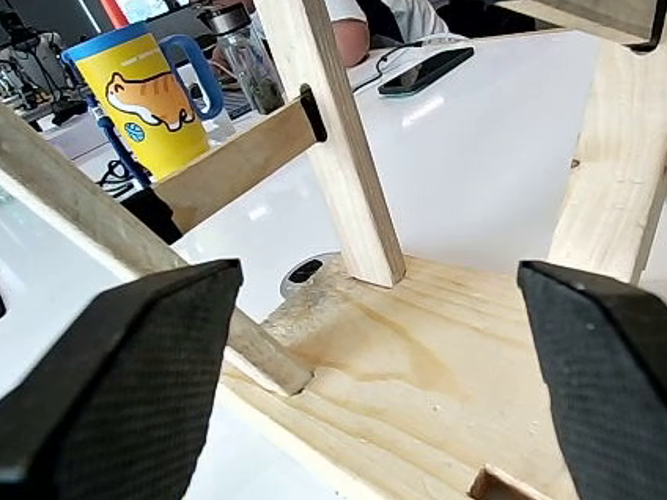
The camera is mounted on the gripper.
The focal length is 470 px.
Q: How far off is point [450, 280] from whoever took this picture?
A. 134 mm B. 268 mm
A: B
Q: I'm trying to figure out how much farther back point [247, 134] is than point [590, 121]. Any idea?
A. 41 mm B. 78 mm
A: A
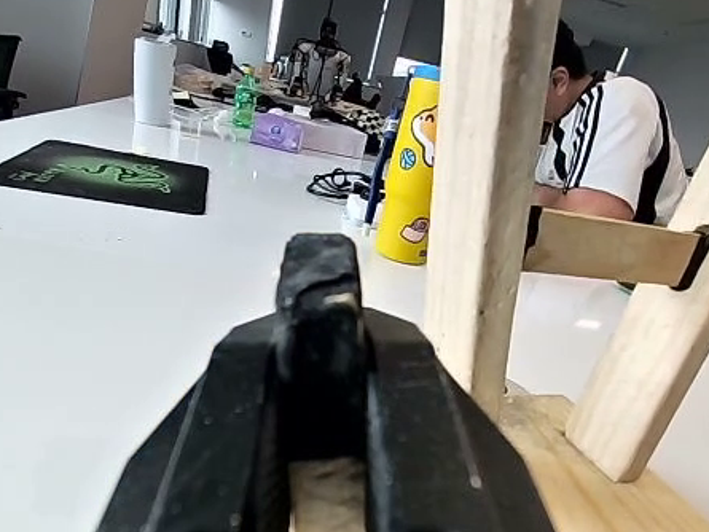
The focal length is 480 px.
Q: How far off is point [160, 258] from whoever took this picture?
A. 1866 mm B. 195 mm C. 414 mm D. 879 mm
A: C
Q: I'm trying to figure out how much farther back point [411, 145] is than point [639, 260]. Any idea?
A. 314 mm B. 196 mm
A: A
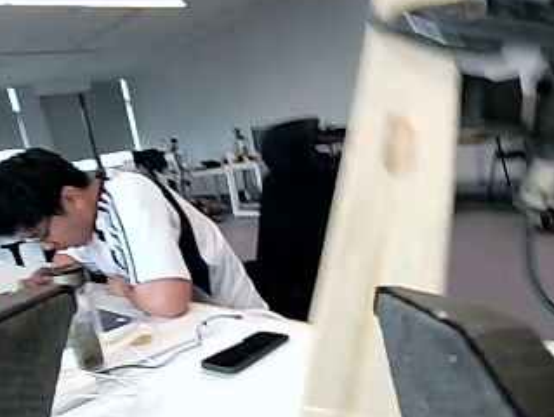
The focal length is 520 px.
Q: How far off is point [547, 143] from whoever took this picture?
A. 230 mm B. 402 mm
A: A
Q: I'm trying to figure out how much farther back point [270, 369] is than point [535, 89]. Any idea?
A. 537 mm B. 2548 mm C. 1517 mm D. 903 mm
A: A
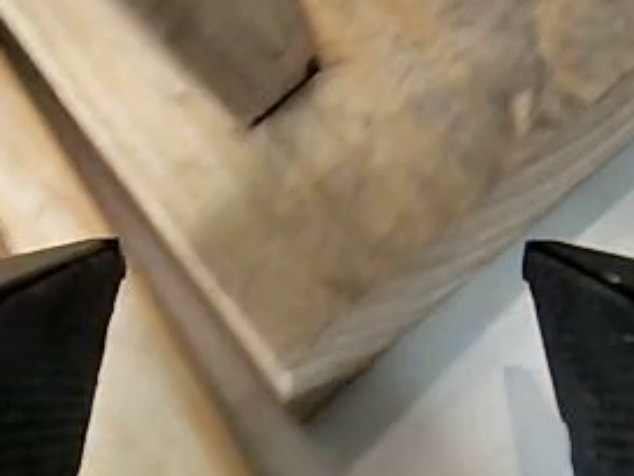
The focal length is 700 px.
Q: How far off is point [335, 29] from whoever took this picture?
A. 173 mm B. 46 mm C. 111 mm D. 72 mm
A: C
